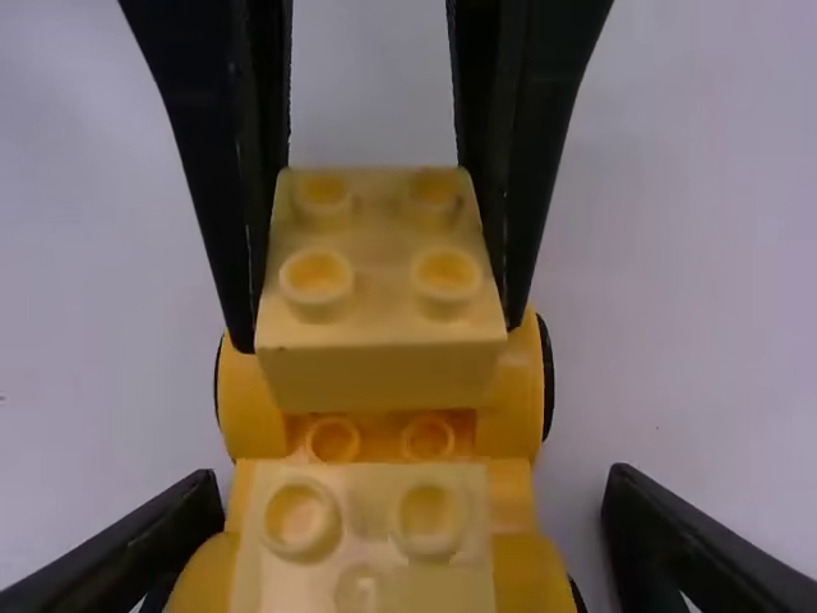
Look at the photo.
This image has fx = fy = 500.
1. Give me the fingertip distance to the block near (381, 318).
1.8 inches
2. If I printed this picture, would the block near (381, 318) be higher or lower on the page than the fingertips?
higher
